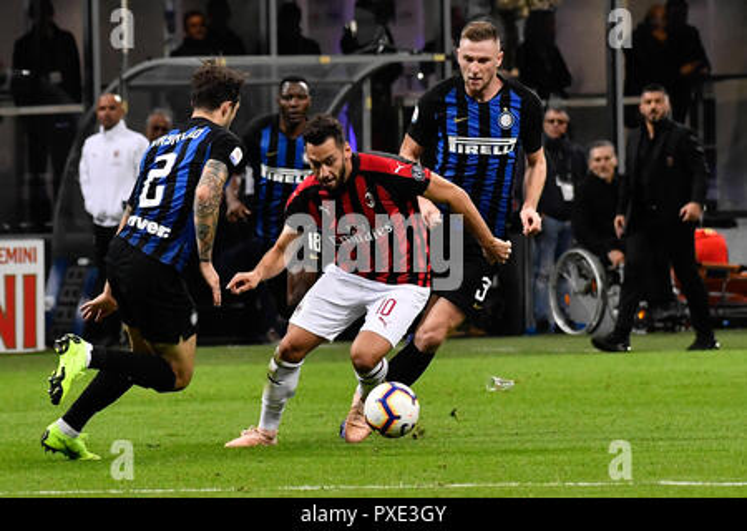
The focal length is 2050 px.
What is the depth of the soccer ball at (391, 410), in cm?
937.5
